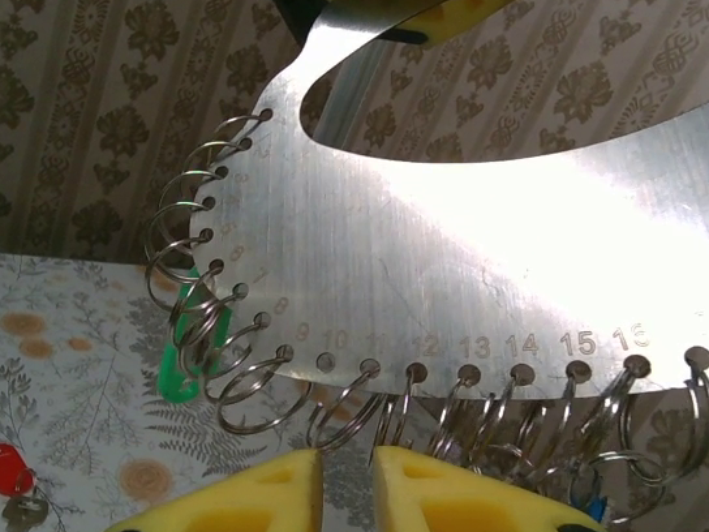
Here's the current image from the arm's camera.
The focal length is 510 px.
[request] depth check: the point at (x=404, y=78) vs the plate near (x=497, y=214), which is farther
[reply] The point at (x=404, y=78), I'd say.
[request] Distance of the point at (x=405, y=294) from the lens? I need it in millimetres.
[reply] Roughly 105 mm from the viewpoint.
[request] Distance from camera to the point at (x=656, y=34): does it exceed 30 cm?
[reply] yes
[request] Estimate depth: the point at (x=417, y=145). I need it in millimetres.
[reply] Close to 770 mm.
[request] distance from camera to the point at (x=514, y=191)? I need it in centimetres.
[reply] Roughly 10.6 cm from the viewpoint.
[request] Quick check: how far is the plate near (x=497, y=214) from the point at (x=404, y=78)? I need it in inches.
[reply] Looks like 29.5 in.
